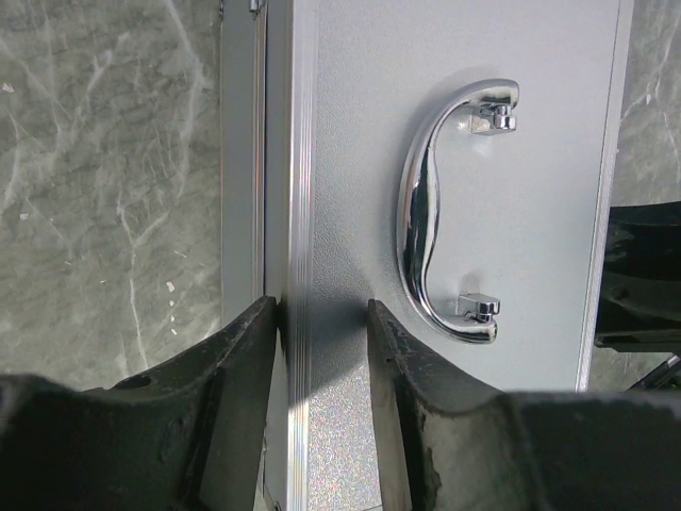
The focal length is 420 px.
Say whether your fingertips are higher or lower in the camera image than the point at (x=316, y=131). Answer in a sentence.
In the camera image, the fingertips appear lower than the point at (x=316, y=131).
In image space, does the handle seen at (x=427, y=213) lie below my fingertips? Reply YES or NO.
NO.
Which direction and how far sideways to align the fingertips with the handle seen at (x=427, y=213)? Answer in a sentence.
Taken left-right from the claw, the handle seen at (x=427, y=213) is located 2.9 centimetres right.
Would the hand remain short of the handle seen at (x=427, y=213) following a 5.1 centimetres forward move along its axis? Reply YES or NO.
NO
